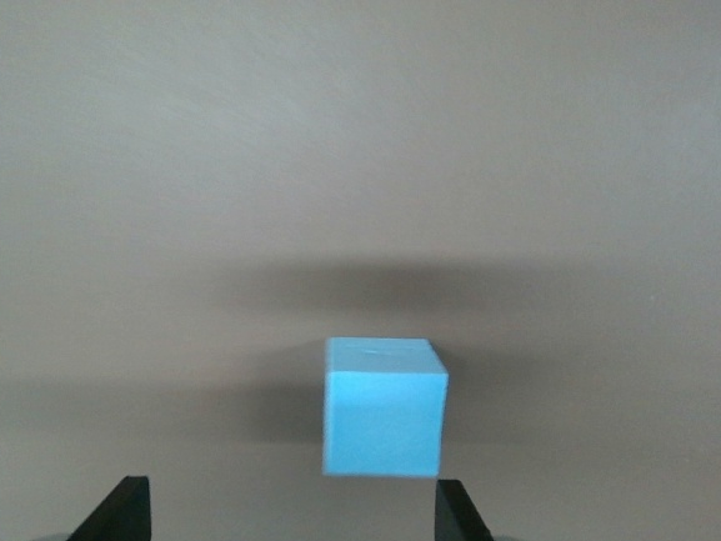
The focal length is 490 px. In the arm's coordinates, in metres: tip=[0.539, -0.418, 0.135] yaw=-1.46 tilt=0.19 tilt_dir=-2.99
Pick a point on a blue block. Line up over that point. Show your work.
Blue block: at (384, 406)
Where the gripper would land: (306, 337)
Offset right in the image ≈ 0.040 m
Offset up in the image ≈ -0.010 m
Image right, in the arm's axes = (cos(yaw), sin(yaw)) = (cos(-1.46), sin(-1.46)) = (0.111, -0.994)
Image up, in the arm's axes = (-sin(yaw), cos(yaw)) = (0.994, 0.111)
Move = offset right * image right + offset up * image up = 0.040 * (0.111, -0.994) + (-0.010) * (0.994, 0.111) = (-0.006, -0.041) m
Target = tip + move = (0.539, -0.418) + (-0.006, -0.041) = (0.533, -0.459) m
Distance to move = sqrt((-0.006)^2 + (-0.041)^2) = 0.041 m
Lined up to begin with (within 0.02 m)? 0.041 >= 0.02, so no
